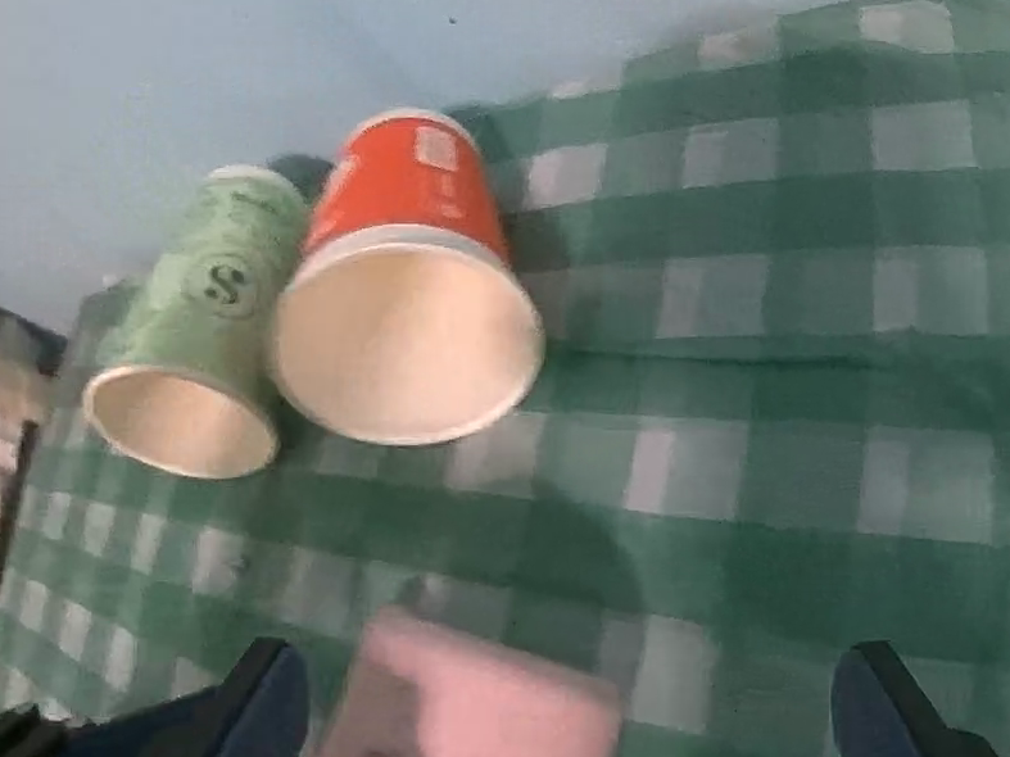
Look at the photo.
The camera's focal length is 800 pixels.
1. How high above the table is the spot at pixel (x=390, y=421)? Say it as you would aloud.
sixteen millimetres
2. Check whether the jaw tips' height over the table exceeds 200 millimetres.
no
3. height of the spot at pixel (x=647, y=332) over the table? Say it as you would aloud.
zero millimetres
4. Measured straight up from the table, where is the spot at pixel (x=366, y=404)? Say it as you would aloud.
twenty-five millimetres
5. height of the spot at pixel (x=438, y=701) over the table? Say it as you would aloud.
sixty-six millimetres
